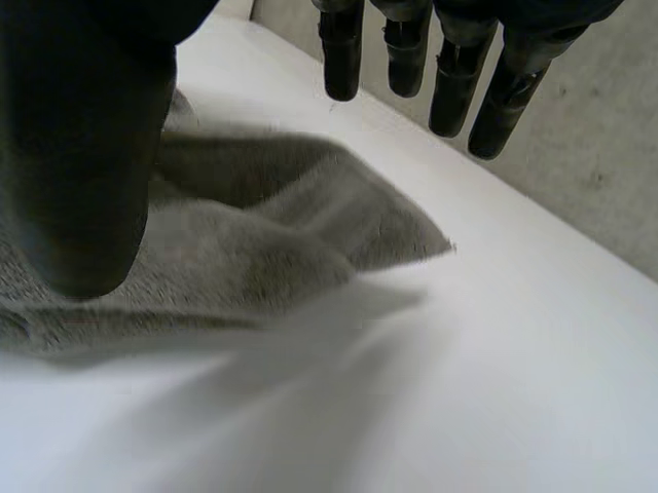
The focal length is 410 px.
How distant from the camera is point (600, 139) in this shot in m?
0.561

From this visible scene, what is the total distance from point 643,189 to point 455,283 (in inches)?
15.09

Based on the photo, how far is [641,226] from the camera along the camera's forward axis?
21.82 inches

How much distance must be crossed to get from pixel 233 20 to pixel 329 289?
2.605 feet

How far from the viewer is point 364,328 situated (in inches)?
10.94

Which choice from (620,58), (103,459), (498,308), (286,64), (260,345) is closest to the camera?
(103,459)

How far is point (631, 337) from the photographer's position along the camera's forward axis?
1.314 ft

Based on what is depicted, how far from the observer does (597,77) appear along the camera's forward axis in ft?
1.797

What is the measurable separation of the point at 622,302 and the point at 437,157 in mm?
306

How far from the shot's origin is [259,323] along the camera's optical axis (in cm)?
24.7

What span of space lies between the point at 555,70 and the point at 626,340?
1.286ft

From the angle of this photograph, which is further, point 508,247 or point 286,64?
point 286,64

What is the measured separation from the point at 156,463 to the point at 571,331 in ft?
1.169

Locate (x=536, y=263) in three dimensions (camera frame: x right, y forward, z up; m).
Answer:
(0.235, 0.450, -0.023)

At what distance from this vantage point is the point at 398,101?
74.2cm

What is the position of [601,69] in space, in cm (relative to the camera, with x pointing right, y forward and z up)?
(37.4, 54.2, 23.6)

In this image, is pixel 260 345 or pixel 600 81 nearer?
pixel 260 345

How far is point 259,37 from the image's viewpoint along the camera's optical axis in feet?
2.647

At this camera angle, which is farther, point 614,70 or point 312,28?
point 312,28

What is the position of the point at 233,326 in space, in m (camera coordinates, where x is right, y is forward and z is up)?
(-0.054, 0.238, -0.049)

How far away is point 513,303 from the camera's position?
36.9 centimetres

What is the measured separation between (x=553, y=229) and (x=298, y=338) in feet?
1.528

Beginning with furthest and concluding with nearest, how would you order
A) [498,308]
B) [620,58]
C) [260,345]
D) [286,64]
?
[286,64] → [620,58] → [498,308] → [260,345]
